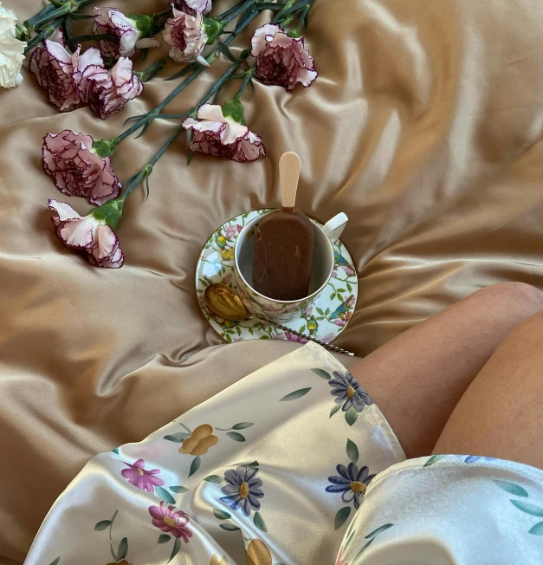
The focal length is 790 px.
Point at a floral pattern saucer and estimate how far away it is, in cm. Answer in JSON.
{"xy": [313, 314], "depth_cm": 69.2}
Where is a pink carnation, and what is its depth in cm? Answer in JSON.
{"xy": [223, 136], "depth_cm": 69.8}
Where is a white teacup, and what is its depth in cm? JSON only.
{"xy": [316, 270], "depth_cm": 69.4}
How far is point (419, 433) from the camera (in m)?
0.58
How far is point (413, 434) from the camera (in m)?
0.57
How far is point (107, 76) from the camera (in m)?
0.70
